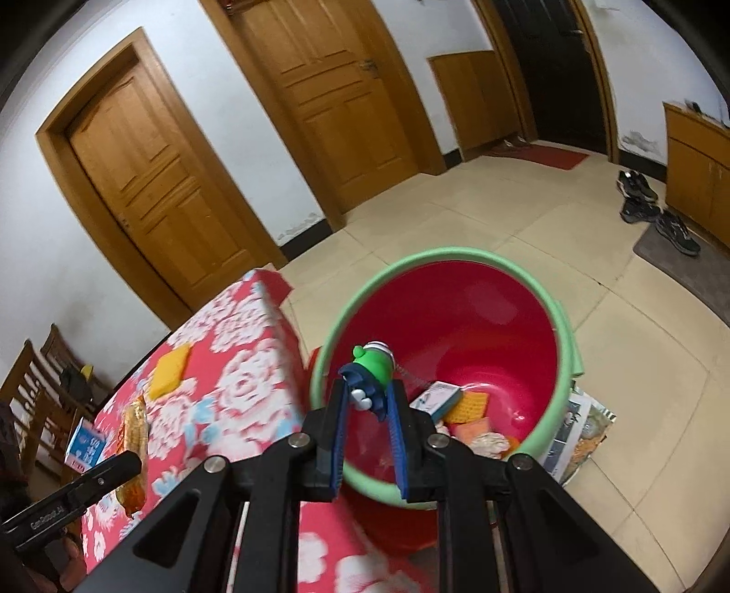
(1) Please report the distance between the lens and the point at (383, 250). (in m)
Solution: 1.395 m
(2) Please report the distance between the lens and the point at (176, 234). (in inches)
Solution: 61.3 in
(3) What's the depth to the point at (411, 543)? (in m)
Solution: 0.177 m
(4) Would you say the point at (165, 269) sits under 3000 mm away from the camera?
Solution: Yes
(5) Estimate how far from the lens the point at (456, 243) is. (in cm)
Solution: 119.1 cm
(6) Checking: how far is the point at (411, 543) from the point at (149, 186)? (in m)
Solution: 2.131 m
